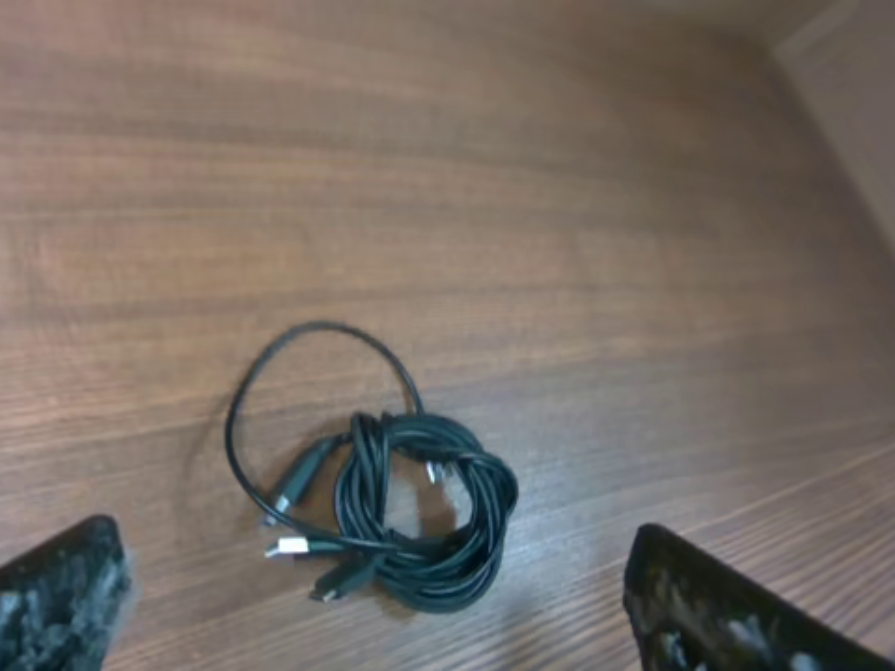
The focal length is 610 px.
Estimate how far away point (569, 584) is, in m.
0.32
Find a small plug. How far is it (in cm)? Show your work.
Pixel: (351, 576)
Endpoints: (310, 597), (376, 561)
Apparent size = √((376 − 310)² + (597 − 561)²) = 75 px
Real size ≈ 3.1 cm
Distance = focal length × real size / apparent size = 610 × 3.1 / 75 = 25.2 cm
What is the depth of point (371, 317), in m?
0.33
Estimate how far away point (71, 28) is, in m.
0.31
